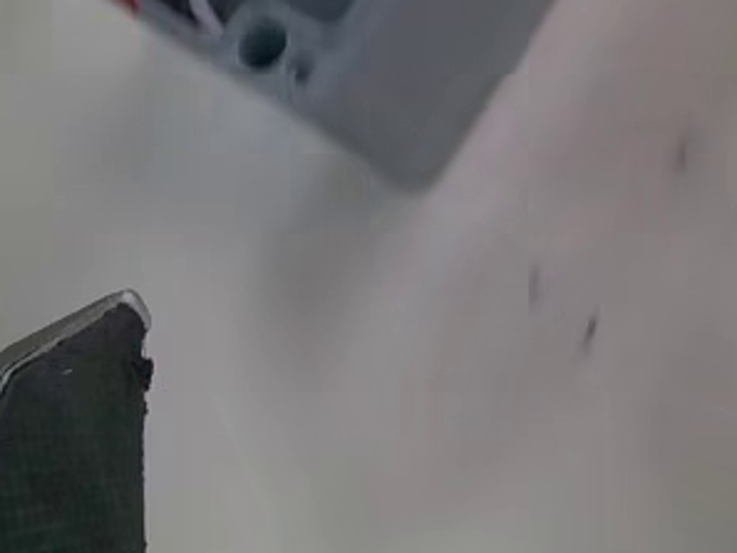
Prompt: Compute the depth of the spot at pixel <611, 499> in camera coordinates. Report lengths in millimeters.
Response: about 133 mm

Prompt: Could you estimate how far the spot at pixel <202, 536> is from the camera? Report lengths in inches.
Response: about 5.8 in

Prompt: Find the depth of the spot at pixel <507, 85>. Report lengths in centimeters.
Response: about 15.3 cm

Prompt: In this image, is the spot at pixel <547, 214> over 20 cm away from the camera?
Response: no

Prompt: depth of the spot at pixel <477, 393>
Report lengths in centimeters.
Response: about 14.2 cm

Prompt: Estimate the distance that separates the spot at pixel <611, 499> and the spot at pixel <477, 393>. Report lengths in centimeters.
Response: about 2.3 cm

